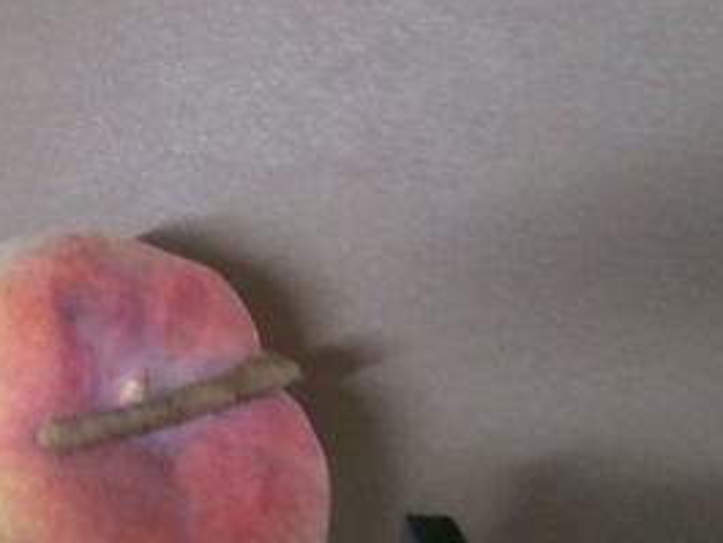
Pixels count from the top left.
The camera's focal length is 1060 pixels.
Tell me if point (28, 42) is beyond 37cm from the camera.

No

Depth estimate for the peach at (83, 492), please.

15.0cm

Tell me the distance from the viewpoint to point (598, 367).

19.1cm

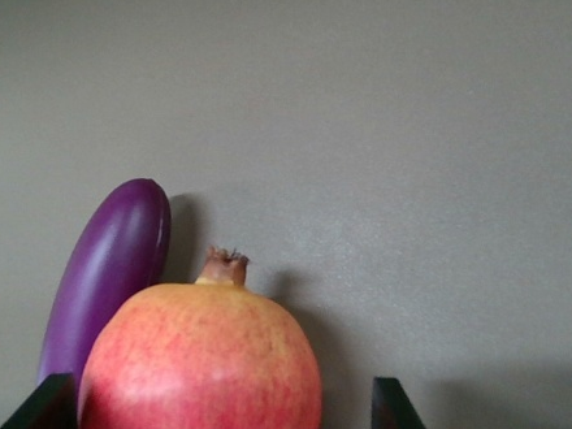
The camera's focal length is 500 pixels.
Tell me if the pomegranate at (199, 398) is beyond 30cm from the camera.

No

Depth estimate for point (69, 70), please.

27.5cm

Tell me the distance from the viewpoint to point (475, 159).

19.1cm

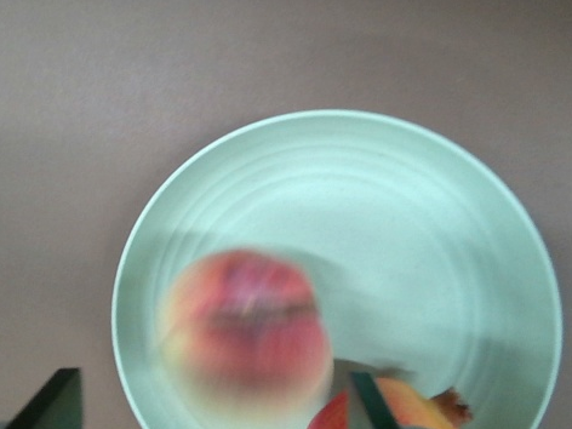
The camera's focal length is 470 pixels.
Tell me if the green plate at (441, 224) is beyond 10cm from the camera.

Yes

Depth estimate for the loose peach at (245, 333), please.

23.8cm

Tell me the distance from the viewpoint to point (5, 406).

28.3cm

